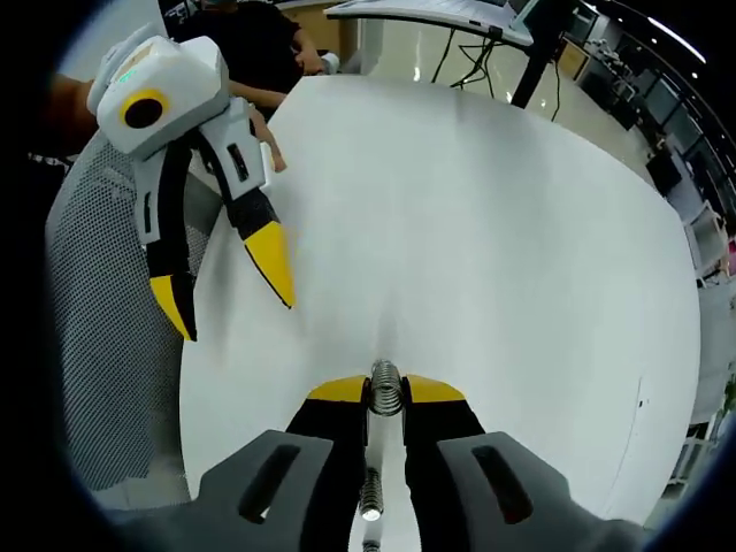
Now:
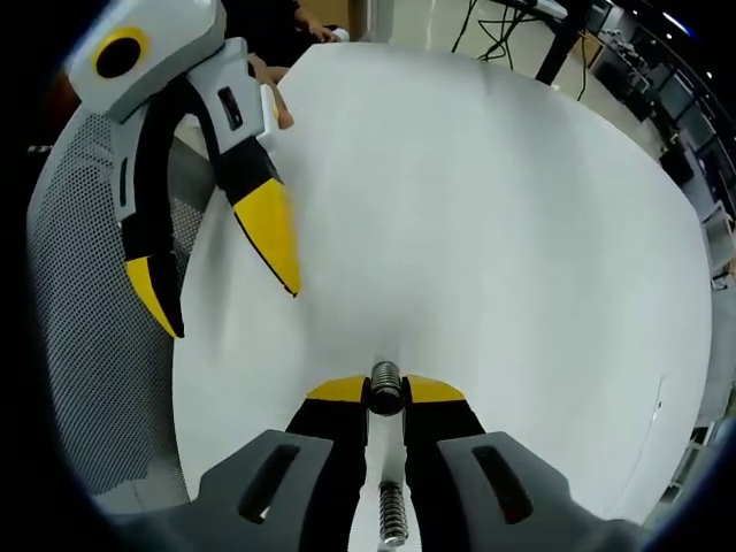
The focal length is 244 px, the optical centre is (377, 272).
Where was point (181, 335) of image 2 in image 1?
[194, 340]
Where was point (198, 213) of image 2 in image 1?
[204, 235]
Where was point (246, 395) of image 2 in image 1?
[248, 391]
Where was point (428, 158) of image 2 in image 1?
[402, 189]
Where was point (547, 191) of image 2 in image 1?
[511, 212]
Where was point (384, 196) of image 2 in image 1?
[364, 224]
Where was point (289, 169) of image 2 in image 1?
[284, 206]
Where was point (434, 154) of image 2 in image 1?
[407, 186]
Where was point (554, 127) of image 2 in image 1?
[524, 150]
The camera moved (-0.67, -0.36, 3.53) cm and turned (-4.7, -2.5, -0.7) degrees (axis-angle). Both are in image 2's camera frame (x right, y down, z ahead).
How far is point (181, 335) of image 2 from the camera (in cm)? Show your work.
Same point in image 1: (194, 340)
Lens distortion: too large to triangulate
Estimated depth: about 10.3 cm
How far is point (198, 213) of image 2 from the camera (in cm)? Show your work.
Same point in image 1: (204, 235)
Lens distortion: too large to triangulate
Estimated depth: about 17.5 cm
